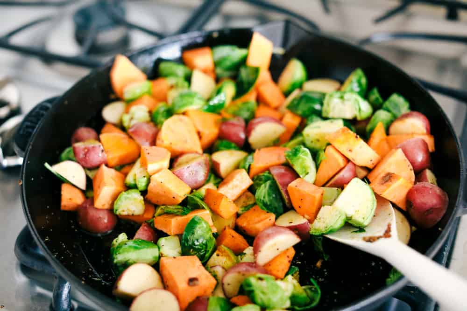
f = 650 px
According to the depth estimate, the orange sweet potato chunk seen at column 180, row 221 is 465 millimeters from the camera.
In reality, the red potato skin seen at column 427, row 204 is 32 millimeters wide.
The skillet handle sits 521 millimeters from the camera.
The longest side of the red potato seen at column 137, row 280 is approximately 32 millimeters.
